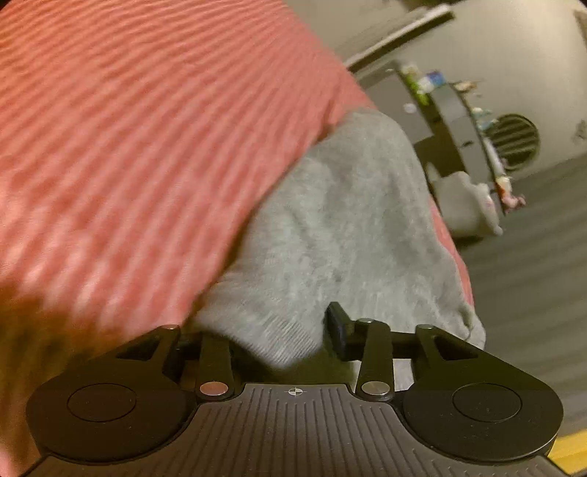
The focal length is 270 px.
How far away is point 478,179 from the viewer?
1.28 metres

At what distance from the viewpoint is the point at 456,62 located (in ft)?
3.65

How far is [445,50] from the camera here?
108.6cm

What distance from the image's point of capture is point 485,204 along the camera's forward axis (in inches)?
44.52

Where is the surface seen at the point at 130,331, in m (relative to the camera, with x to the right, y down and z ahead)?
(-0.070, 0.038, 0.099)

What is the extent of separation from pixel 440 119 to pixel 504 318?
3.440 ft

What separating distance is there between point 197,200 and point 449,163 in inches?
60.45

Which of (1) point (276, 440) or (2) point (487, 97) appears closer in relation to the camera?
(1) point (276, 440)

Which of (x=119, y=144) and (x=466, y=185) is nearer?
(x=119, y=144)

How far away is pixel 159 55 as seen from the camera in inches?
5.62

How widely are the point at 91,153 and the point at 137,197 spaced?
34 mm

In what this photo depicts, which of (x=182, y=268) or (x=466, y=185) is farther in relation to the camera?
(x=466, y=185)

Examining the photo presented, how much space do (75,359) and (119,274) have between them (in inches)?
1.71

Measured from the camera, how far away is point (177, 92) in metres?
0.15

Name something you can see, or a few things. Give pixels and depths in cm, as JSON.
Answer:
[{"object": "round vent", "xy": [516, 141], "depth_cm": 128.1}, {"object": "red striped bedspread", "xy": [146, 139], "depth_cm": 12.7}]

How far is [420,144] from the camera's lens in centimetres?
128.9

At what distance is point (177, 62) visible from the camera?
15.3 centimetres

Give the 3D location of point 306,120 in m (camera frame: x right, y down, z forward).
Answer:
(0.013, -0.121, 0.252)
